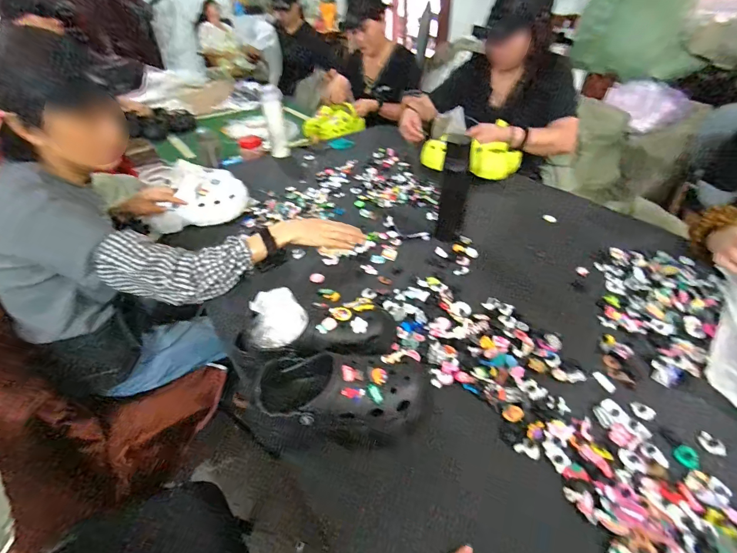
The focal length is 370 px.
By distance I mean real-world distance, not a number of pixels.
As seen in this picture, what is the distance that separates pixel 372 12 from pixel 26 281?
1744mm

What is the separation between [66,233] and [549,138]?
1.30 metres

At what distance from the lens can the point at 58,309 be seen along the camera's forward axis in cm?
78.0

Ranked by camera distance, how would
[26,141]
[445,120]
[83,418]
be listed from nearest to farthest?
1. [26,141]
2. [83,418]
3. [445,120]

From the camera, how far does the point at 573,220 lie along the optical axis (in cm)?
96.5

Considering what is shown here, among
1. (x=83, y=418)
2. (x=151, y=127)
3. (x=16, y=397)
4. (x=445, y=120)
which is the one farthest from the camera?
(x=151, y=127)

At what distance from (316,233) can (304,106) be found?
182.4cm

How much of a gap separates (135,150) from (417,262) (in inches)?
54.44

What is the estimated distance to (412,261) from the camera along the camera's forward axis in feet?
2.68

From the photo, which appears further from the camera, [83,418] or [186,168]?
[186,168]

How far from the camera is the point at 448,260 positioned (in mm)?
820

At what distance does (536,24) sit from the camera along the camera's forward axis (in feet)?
3.61

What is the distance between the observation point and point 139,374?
0.94 meters

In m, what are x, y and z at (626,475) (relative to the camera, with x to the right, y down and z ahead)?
(0.320, 0.247, 0.456)

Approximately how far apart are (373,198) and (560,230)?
19.82 inches

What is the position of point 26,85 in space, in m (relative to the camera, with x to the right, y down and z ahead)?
(-0.662, -0.370, 0.714)

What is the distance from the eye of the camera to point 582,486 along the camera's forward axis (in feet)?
1.46

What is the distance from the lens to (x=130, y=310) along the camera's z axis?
0.90 meters

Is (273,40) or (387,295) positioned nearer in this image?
(387,295)

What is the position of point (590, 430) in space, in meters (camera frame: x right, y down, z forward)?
(0.307, 0.213, 0.508)

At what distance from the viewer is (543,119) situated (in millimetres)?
1259

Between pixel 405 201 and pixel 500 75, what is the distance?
61.5cm

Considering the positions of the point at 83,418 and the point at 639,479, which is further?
the point at 83,418
